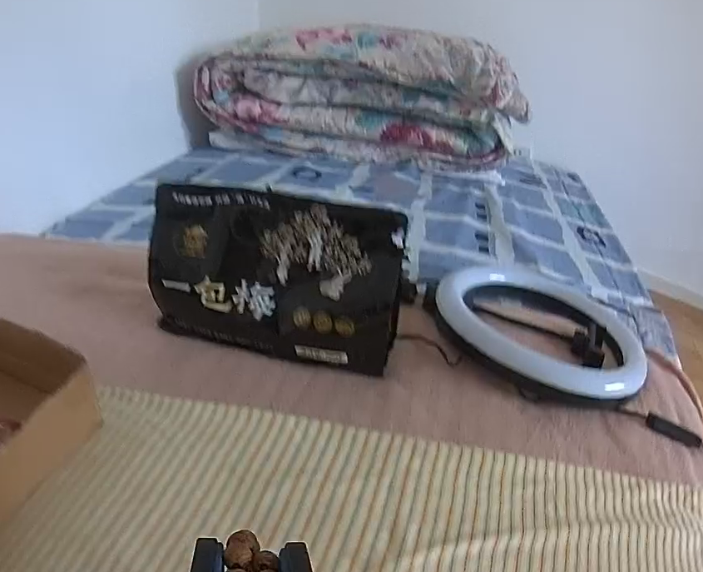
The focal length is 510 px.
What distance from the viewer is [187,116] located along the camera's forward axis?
120.4 centimetres

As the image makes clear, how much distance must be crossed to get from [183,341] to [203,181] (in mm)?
594

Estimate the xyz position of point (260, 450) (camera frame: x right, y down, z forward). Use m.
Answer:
(-0.066, 0.121, 0.359)

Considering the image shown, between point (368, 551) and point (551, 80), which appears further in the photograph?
point (551, 80)

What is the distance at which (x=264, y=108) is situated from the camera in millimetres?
1138

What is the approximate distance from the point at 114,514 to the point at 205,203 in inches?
11.03

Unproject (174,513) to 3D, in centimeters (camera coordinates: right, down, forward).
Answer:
(-11.6, 14.9, 30.1)

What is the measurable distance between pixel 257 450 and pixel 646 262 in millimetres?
1642

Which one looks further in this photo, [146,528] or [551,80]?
[551,80]

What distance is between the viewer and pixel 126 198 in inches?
35.79

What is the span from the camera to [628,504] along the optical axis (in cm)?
34.6

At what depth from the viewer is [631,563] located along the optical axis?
0.973 ft

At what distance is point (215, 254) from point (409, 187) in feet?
2.101

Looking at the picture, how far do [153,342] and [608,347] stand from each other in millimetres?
498

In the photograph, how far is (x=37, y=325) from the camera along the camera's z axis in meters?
0.486

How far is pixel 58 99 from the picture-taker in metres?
0.761

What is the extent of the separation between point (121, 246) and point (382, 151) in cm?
68.0

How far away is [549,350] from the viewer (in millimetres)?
524

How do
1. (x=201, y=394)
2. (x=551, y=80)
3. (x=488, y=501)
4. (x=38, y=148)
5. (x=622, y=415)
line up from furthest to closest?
(x=551, y=80)
(x=38, y=148)
(x=622, y=415)
(x=201, y=394)
(x=488, y=501)

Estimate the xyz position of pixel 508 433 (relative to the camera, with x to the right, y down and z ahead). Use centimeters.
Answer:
(13.8, 11.7, 41.2)

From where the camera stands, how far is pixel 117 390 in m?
0.398

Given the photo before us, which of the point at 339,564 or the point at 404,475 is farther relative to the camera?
the point at 404,475

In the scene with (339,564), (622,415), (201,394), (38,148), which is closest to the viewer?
(339,564)
